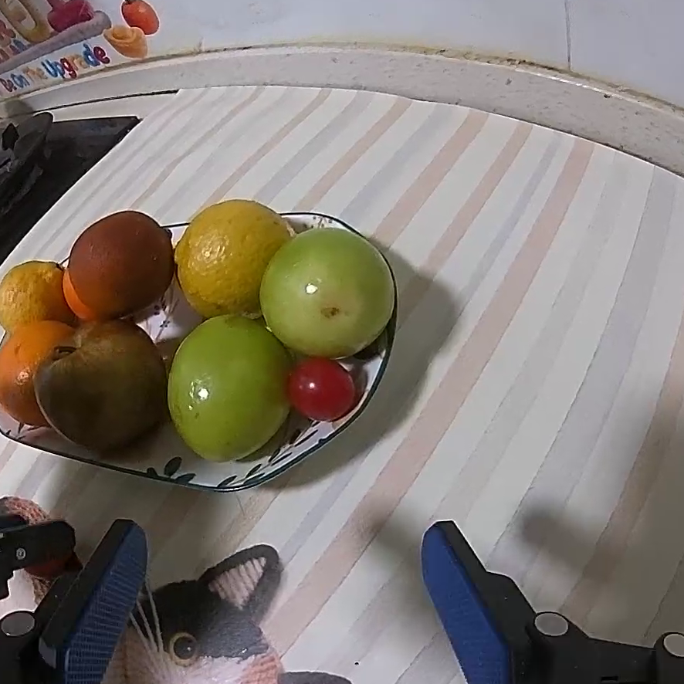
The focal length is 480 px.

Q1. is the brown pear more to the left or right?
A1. Left.

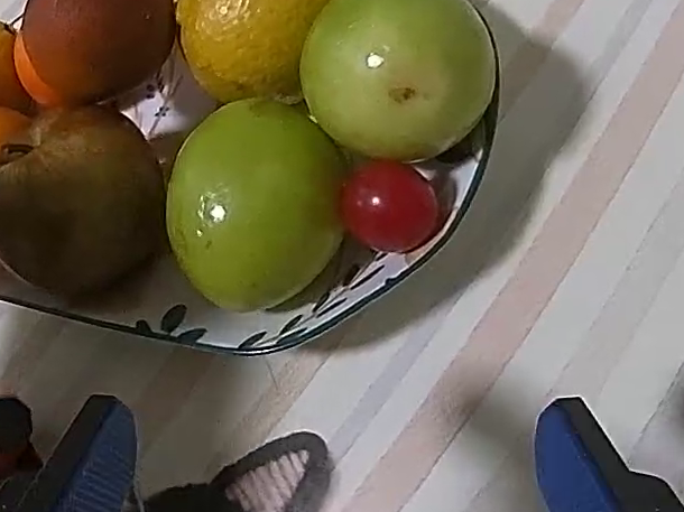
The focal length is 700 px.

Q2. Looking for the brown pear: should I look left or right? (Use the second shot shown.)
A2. Left.

